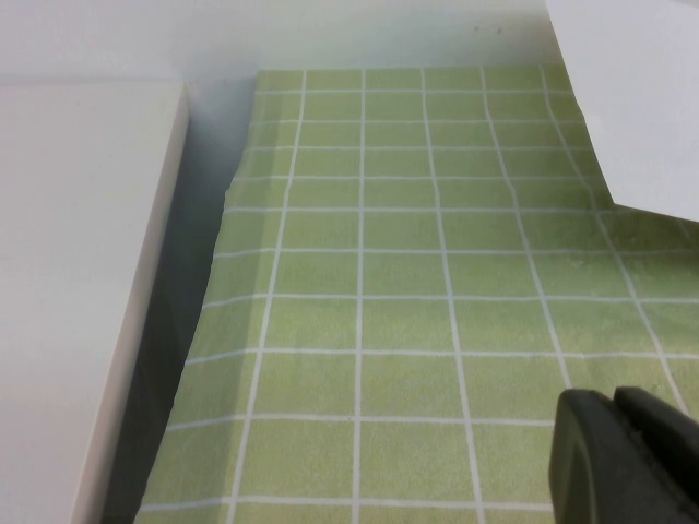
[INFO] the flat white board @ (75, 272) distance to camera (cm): 38.1
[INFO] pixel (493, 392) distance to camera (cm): 30.3
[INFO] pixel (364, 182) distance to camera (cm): 44.1
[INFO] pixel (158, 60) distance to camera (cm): 56.4
